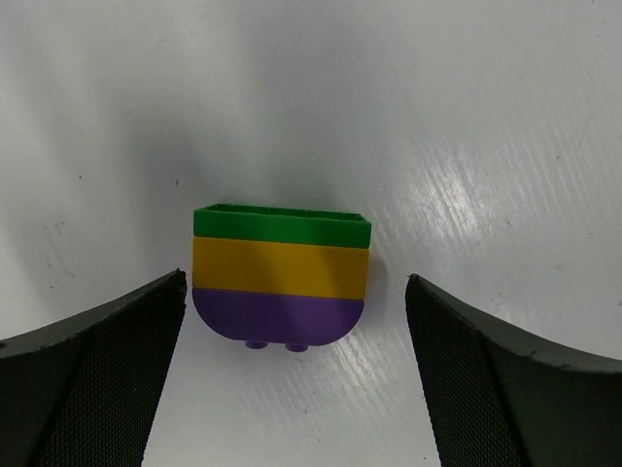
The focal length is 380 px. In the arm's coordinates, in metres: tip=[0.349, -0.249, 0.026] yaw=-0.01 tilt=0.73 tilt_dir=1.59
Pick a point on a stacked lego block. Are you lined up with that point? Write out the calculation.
Stacked lego block: at (282, 272)
Going straight down, the gripper lands at: (294, 281)
Gap right in the image ~ -0.003 m
Gap up in the image ~ 0.006 m
Image right, in the arm's axes = (cos(yaw), sin(yaw)) = (cos(-0.01), sin(-0.01)) = (1.000, -0.010)
Image up, in the arm's axes = (-sin(yaw), cos(yaw)) = (0.010, 1.000)
Move = gap right * image right + gap up * image up = -0.003 * (1.000, -0.010) + 0.006 * (0.010, 1.000) = (-0.003, 0.006) m
Goal = tip + move = (0.349, -0.249) + (-0.003, 0.006) = (0.346, -0.243) m
Distance to move = sqrt((-0.003)**2 + 0.006**2) = 0.007 m
Lined up (within 0.02 m)? 0.007 < 0.02, so yes
